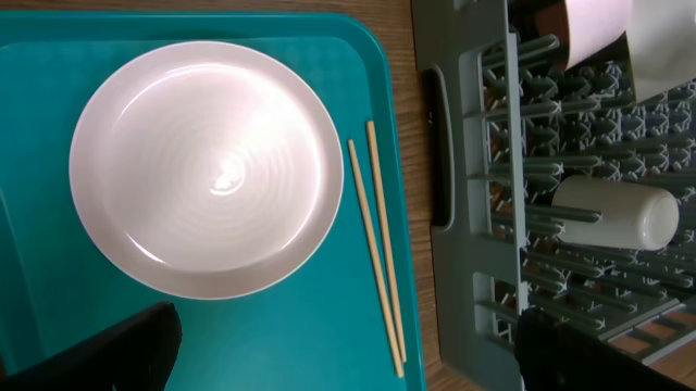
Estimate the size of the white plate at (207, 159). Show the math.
Actual size: about 18.4 cm
Edge pixels: (70, 169), (343, 169)
Size in the image = 343 - 70 = 273 px
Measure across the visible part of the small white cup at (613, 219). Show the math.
Actual size: about 6.3 cm
Edge pixels: (611, 247), (618, 182)
Size in the image = sqrt((618 - 611)^2 + (247 - 182)^2) = 65 px
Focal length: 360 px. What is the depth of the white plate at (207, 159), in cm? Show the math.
Depth = focal length * actual size / size in the image = 360 * 18.4 / 273 = 24.3 cm
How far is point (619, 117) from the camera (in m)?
0.429
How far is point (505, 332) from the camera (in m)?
0.305
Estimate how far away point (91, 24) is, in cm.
22.6
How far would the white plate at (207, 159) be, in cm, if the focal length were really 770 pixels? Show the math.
Depth = focal length * actual size / size in the image = 770 * 18.4 / 273 = 51.9 cm
